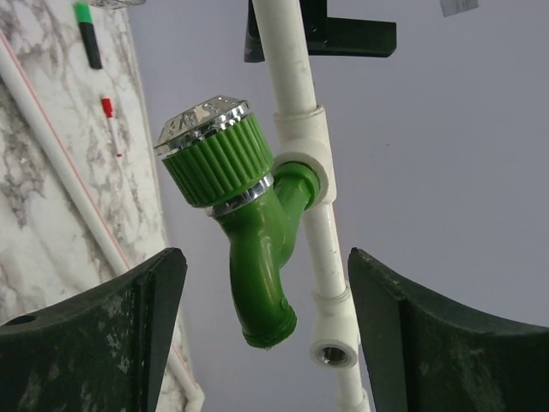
1. need distance the bright green plastic faucet at (x=249, y=223) to the white pipe tee at (x=302, y=147)
about 2.9 inches
2. Who's closer to the camera, the bright green plastic faucet at (x=249, y=223) or the white pipe tee at (x=302, y=147)?
the bright green plastic faucet
3. Distance from camera: which is greater, the spot at (x=53, y=128) or the spot at (x=410, y=267)?
the spot at (x=410, y=267)
4. How far away does the spot at (x=213, y=237) sit from the point where this was shot?
about 29.3 inches
5. Is the spot at (x=526, y=279) less than 13 inches away from where the picture was taken? Reply YES or NO.
NO
6. is the spot at (x=92, y=145) closer than 11 inches to the camera
Reply YES or NO.
NO
7. Which sits further from the lens, the spot at (x=158, y=236) or the spot at (x=2, y=131)?
the spot at (x=158, y=236)
